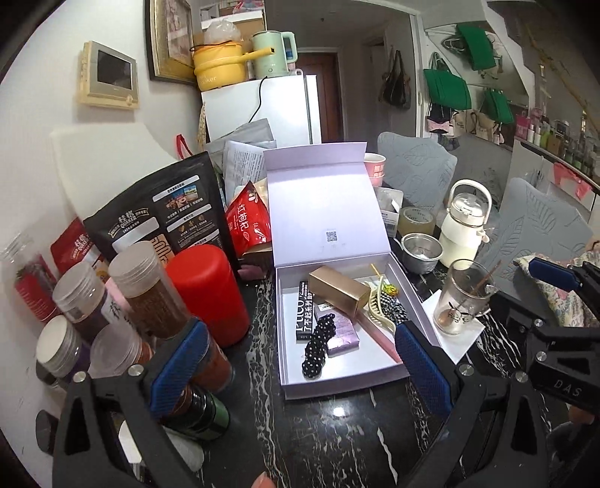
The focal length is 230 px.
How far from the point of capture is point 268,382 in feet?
0.97

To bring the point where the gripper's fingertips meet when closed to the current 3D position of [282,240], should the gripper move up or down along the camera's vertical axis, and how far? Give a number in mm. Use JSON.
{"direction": "up", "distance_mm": 61}

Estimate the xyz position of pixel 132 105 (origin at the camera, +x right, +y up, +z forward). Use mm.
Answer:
(-396, 353, 351)

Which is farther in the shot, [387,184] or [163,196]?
[387,184]

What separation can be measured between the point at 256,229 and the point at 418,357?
1.279ft

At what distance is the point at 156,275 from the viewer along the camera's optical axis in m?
0.19

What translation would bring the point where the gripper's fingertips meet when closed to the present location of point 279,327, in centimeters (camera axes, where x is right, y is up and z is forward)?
(-2.8, -7.1, 18.8)

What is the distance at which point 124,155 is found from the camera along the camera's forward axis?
357mm

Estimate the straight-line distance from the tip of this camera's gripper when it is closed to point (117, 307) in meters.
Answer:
0.20

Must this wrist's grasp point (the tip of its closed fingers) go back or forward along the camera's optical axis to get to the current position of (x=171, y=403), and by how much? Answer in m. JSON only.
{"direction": "back", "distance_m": 0.066}

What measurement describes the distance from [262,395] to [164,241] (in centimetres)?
27.6

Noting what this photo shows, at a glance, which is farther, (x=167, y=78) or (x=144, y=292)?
(x=167, y=78)

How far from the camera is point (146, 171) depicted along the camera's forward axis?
16.63 inches

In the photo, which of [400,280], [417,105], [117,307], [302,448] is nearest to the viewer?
[117,307]

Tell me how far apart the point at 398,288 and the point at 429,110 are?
1856mm

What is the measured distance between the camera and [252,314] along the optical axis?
403 mm

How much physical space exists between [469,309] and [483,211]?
0.22 meters

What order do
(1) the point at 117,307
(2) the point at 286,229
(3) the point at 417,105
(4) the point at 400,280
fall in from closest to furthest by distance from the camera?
(1) the point at 117,307 < (4) the point at 400,280 < (2) the point at 286,229 < (3) the point at 417,105

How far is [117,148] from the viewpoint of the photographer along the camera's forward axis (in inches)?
13.05

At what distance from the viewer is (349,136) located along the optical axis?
10.880 feet

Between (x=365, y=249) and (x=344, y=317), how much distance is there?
0.13 metres

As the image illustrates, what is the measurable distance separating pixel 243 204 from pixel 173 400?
435 mm

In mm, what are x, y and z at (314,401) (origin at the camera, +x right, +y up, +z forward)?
(21, -202, 268)

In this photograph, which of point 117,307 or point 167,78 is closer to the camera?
point 117,307

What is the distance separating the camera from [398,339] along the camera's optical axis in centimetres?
10.5

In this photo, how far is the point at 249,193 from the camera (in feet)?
1.54

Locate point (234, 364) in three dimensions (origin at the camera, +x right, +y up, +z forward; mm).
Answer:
(-101, -173, 323)
